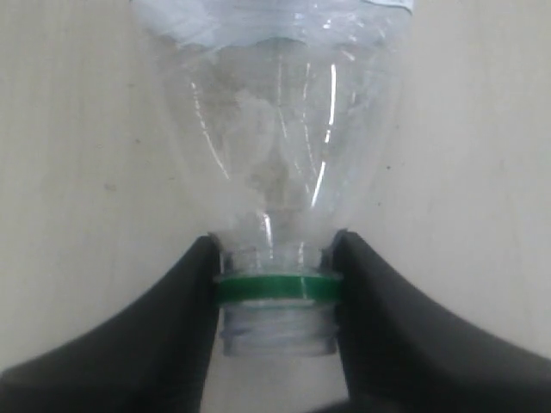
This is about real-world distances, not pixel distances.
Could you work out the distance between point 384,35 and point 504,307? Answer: ~9.8 cm
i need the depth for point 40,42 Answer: The camera is 15.3 cm from point 40,42.
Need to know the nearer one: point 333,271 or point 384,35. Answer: Point 333,271.
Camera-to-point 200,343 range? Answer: About 10.2 cm from the camera.
